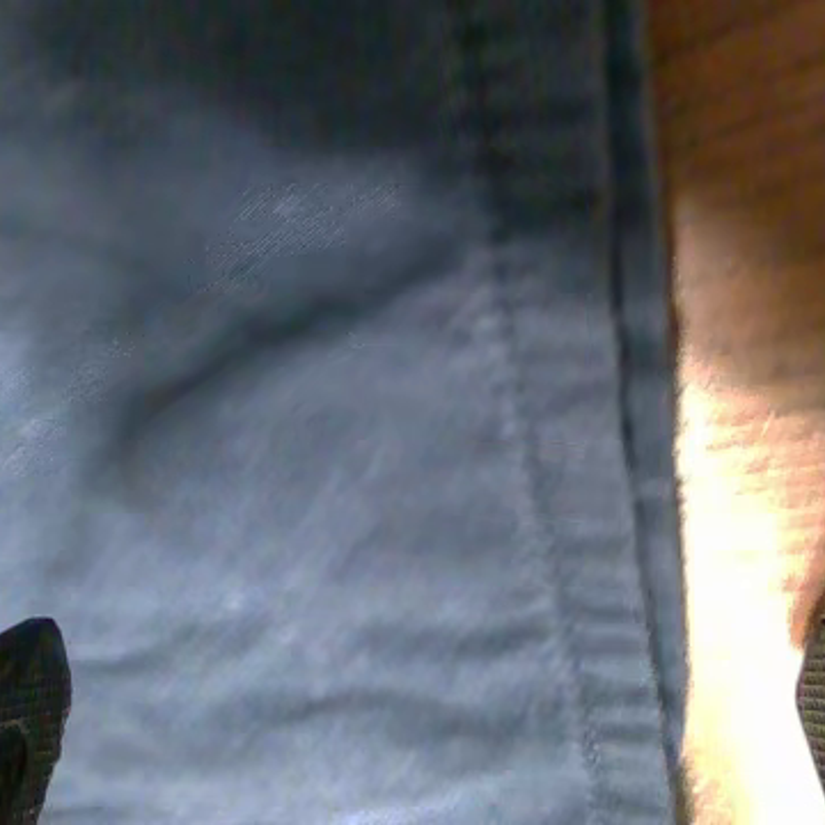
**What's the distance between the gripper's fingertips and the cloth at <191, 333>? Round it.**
about 0.05 meters

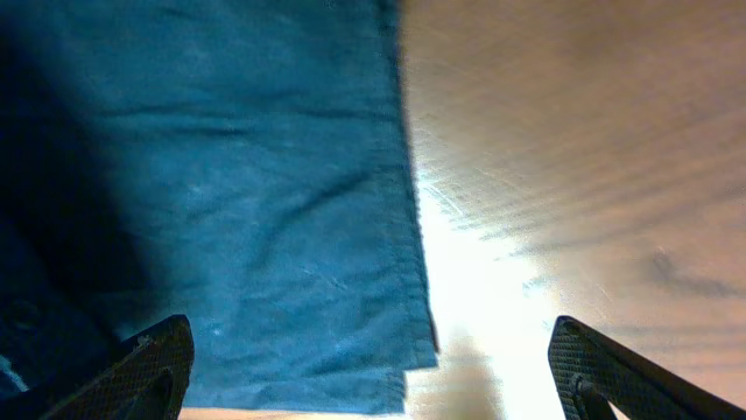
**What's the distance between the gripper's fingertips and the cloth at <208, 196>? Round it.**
about 0.15 meters

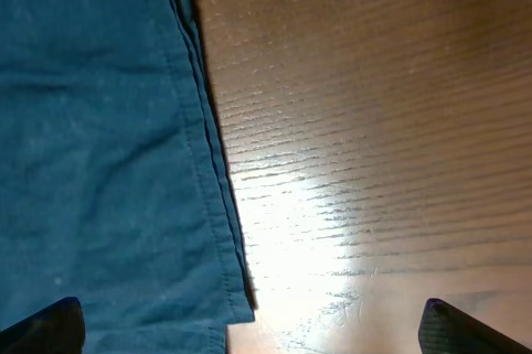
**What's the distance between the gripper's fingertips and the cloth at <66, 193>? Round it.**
about 0.18 meters

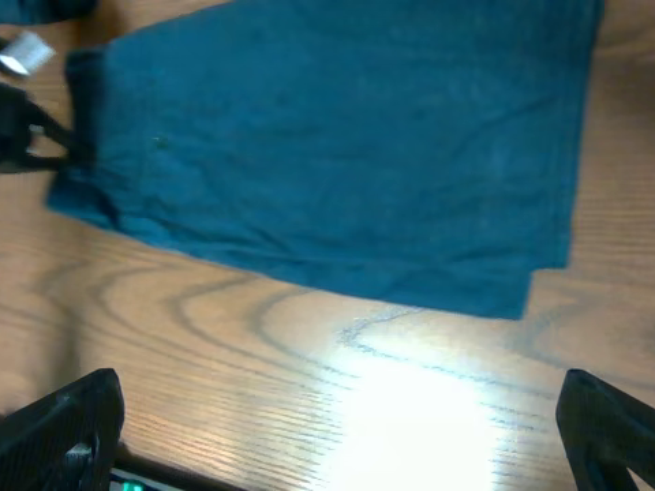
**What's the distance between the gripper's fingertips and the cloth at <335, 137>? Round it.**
about 0.33 meters

